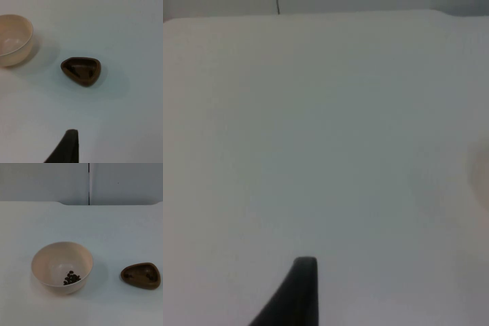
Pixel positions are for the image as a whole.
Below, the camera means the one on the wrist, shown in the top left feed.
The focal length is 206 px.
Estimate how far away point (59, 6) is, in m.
0.651
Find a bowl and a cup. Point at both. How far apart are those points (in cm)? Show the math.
Bowl: at (5, 39), depth ≈ 55.0 cm
Cup: at (81, 70), depth ≈ 49.0 cm
Gap across the image ≈ 22.0 cm
Depth gap = 55.0 - 49.0 = 6.0 cm
Total distance = sqrt(gap across the image^2 + depth gap^2) = sqrt(22.0^2 + 6.0^2) = 22.8 cm
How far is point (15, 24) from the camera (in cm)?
54.0
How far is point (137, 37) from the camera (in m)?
0.554
